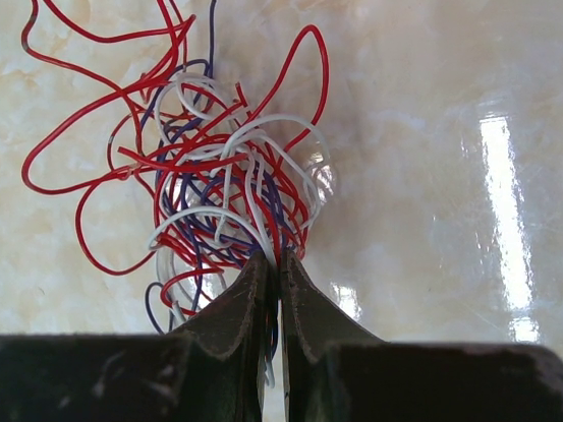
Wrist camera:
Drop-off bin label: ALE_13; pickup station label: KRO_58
- What is the range offset of the spot at pixel column 17, row 11 behind the marbled table at column 469, row 79 (millimeters)? A rough figure will do. Answer in a sentence.
- The spot at pixel column 17, row 11 is farther from the camera than the marbled table at column 469, row 79 by 60 millimetres.
- What's the range from the camera to the spot at pixel column 345, row 160 (millimeters)? A rough figure will do. Answer in a sentence.
- Looking through the camera, the spot at pixel column 345, row 160 is about 183 millimetres away.
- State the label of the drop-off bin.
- The drop-off bin's label is ALE_13.
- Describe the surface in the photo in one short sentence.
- It is a glossy, pale cream or beige surface that reflects light.
- Distance of the spot at pixel column 212, row 36 from the lens (millimeters)? A rough figure will do. Answer in a sentence.
- The spot at pixel column 212, row 36 has a depth from the camera of 192 millimetres.
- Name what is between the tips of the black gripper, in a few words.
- Part of the tangled strands
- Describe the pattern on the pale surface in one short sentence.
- It has soft, mottled, marble-like markings.
